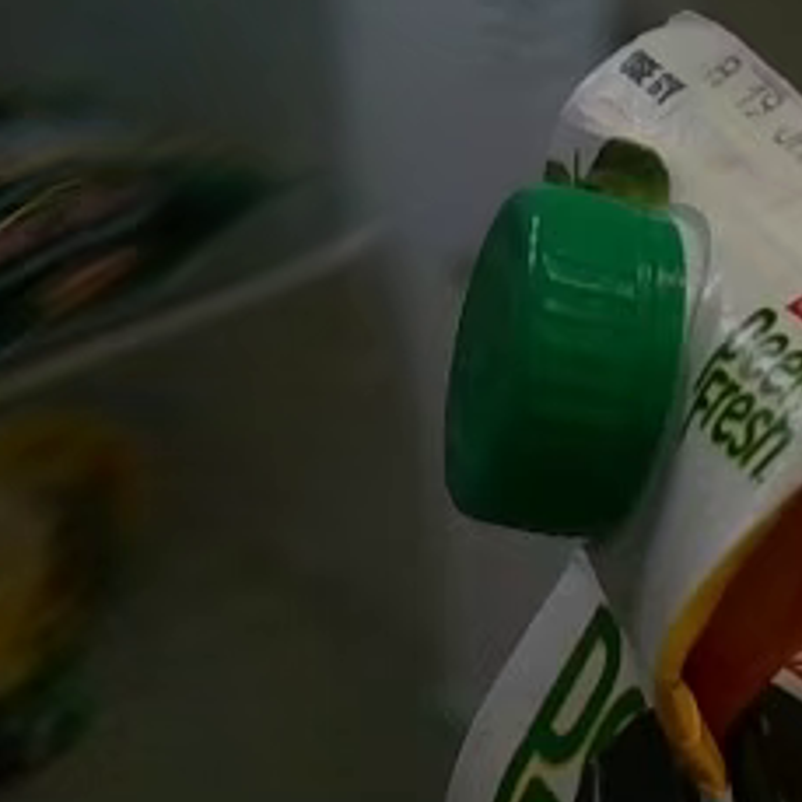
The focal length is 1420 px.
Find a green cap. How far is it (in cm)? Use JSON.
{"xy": [572, 316], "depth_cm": 9.6}
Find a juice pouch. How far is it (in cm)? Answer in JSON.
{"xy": [737, 372], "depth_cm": 9.4}
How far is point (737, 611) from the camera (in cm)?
9.6
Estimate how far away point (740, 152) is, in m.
0.112
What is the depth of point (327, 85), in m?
0.438
